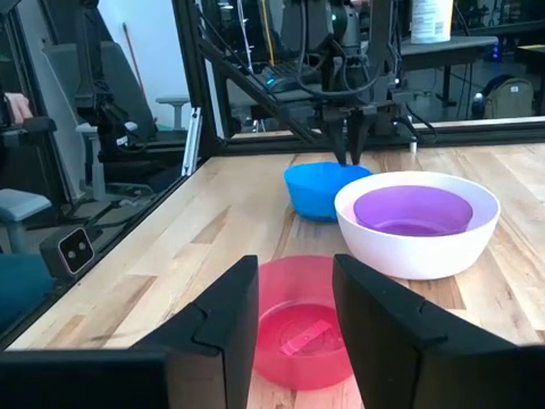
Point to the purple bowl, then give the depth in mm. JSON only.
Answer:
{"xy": [412, 213], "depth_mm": 447}

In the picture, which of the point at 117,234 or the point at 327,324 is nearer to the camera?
the point at 327,324

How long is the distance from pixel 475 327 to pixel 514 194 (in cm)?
53.0

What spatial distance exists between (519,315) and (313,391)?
185mm

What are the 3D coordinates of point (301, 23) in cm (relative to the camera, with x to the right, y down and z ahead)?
(3.3, -20.7, 42.4)

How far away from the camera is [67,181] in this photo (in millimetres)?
2698

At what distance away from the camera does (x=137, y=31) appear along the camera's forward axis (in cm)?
327.8

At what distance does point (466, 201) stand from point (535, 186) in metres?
0.200

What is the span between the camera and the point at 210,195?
61.3 centimetres

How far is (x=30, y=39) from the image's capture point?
1.992m

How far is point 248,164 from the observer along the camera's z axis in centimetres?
74.6

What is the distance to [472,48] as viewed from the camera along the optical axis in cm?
111.0

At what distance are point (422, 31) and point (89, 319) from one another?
3.974ft

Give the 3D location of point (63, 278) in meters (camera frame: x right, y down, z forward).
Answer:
(-0.234, 0.083, 0.404)

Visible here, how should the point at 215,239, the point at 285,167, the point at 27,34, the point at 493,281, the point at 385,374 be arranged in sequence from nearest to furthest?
the point at 385,374, the point at 493,281, the point at 215,239, the point at 285,167, the point at 27,34

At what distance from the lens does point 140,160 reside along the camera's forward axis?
3.000 ft

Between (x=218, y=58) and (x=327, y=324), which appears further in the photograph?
(x=218, y=58)

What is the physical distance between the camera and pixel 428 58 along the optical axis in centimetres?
112.1
